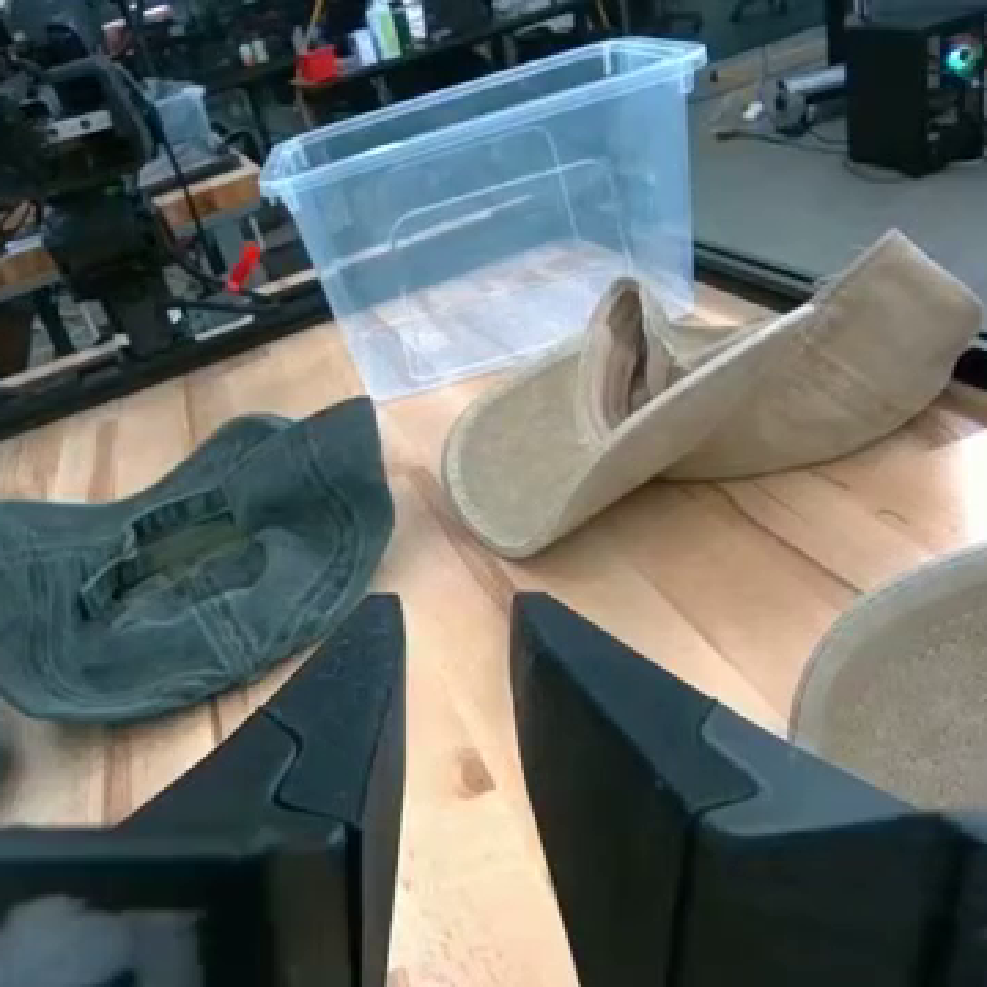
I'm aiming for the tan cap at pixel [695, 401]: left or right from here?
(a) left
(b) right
b
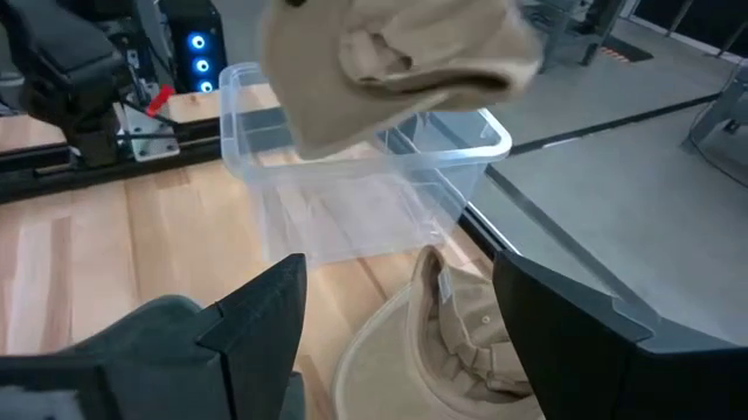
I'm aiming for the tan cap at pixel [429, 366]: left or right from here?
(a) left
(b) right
b
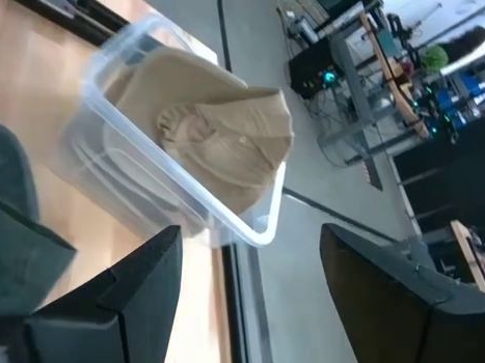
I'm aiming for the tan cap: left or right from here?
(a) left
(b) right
a
